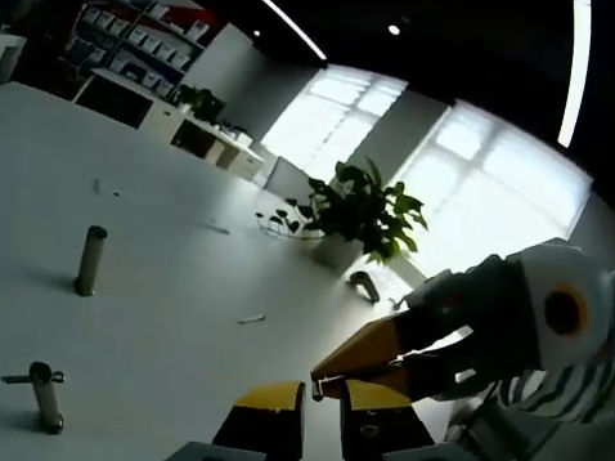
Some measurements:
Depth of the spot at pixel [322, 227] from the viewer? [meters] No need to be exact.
0.8 meters
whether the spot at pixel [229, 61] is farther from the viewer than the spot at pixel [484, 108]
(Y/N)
Y
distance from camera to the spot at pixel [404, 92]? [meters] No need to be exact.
2.9 meters
